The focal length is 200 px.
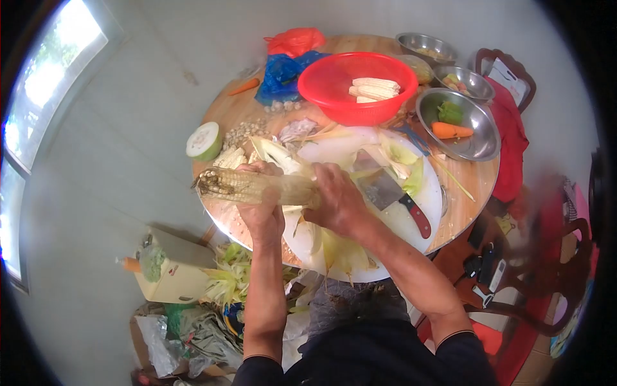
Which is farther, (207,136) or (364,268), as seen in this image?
(207,136)

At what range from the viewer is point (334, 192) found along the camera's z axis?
12.73 inches

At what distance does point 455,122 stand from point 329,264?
1.930 feet

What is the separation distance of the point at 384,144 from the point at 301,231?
31.4cm

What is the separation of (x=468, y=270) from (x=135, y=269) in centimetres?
149.3

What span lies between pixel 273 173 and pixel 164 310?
1305 mm

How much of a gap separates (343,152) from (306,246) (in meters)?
0.259

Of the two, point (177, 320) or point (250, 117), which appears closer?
point (250, 117)

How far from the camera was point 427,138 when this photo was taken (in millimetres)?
487

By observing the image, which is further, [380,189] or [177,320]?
[177,320]

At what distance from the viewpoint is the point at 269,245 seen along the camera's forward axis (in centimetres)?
32.1

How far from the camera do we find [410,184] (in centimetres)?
42.6

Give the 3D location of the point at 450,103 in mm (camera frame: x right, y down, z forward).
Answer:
(466, -294, 437)

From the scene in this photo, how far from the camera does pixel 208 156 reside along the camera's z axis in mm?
611

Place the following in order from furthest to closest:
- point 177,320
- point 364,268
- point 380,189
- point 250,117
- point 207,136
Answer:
point 177,320 → point 250,117 → point 207,136 → point 380,189 → point 364,268

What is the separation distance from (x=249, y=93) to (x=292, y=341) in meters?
1.326

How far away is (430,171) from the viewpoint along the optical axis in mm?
422

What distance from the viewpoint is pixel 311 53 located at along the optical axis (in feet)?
2.328

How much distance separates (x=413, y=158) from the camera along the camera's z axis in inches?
17.71

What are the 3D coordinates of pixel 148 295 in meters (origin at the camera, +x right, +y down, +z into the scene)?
(-0.789, 0.509, 0.695)

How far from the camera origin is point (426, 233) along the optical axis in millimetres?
361

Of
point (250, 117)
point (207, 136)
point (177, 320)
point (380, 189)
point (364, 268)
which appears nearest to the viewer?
point (364, 268)

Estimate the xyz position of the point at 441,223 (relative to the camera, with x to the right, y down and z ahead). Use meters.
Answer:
(0.347, 0.067, 0.401)
